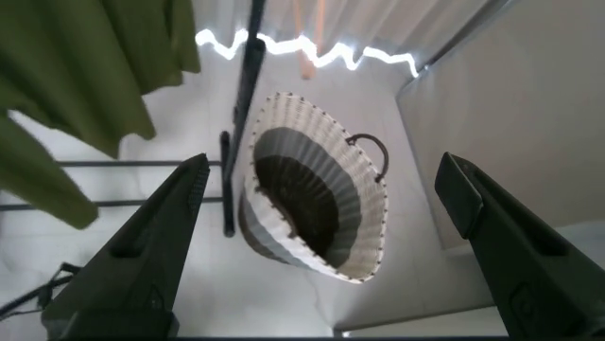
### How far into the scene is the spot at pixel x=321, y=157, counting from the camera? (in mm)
1027mm

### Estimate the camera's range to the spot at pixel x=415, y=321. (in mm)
1176mm

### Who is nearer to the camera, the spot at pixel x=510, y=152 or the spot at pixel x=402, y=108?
the spot at pixel x=510, y=152

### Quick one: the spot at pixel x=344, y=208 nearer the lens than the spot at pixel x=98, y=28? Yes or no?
no

